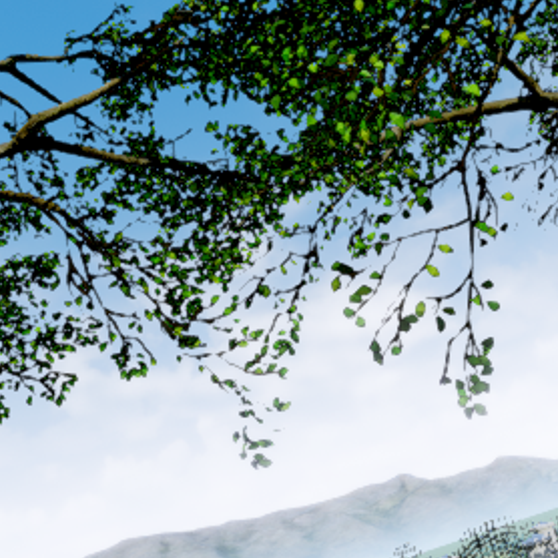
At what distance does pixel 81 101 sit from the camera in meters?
13.1

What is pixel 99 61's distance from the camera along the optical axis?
78.0 ft

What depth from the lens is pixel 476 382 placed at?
266 inches

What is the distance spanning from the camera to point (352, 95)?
5.21 metres

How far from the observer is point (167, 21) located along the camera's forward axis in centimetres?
1268

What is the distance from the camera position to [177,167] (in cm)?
1350
